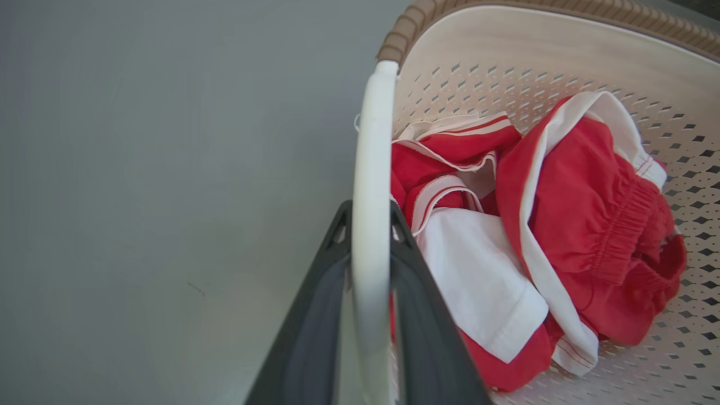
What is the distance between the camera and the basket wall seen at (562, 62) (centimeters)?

approx. 15.1 centimeters

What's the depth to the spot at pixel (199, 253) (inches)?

approx. 8.9 inches

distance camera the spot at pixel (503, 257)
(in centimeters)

approx. 15.0 centimeters

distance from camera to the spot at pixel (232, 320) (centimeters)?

approx. 22.3 centimeters

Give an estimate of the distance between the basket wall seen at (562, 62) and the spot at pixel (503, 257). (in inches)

approx. 4.6 inches

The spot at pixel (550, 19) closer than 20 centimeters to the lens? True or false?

true

